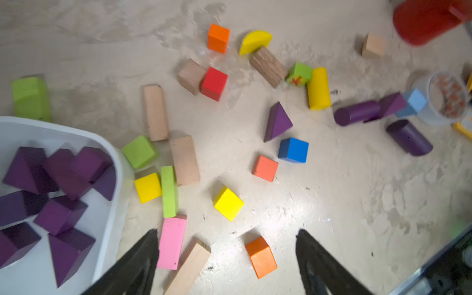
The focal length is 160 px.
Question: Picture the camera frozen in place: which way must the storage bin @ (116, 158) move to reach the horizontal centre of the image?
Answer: right

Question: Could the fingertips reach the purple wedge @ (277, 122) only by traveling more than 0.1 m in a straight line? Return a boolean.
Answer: True

